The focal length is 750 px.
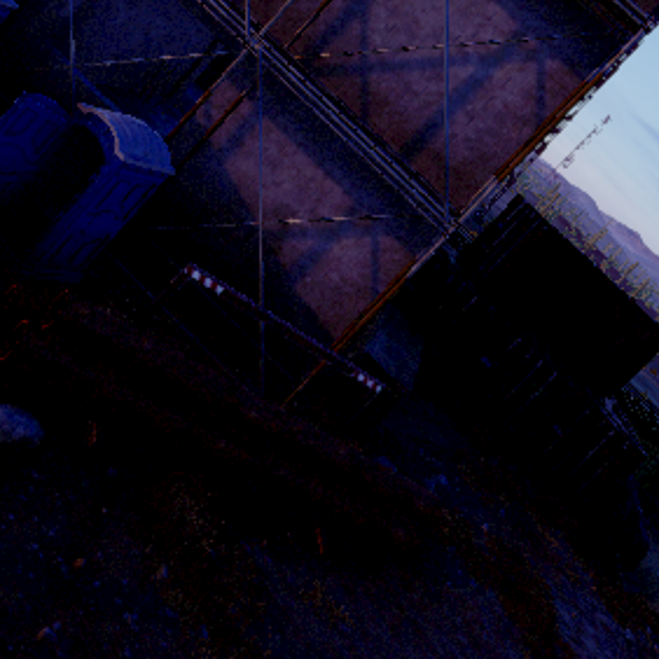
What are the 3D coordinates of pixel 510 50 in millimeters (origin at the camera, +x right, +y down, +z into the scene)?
(2978, -4571, 11367)

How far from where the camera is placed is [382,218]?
12479 millimetres

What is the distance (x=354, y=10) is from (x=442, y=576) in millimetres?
9286

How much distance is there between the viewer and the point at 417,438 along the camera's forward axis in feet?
54.6

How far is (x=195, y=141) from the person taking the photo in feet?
41.9

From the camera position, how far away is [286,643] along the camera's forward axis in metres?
9.26

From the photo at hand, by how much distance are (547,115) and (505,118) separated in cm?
68

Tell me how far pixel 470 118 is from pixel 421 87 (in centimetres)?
96

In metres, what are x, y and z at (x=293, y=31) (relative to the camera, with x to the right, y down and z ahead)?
(-0.60, -5.07, 11.96)

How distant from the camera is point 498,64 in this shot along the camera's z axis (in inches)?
451

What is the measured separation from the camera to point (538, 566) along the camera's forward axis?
1646 centimetres

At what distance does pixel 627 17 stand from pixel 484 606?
31.5 feet

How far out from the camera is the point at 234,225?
12807 millimetres

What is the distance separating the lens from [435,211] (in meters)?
10.6

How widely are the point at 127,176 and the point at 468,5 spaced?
6.04m

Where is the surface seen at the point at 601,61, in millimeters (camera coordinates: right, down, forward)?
(4333, -4236, 10952)

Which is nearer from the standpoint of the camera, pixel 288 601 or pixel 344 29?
pixel 288 601

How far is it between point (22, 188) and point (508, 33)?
769 cm

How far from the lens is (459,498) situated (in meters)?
15.9
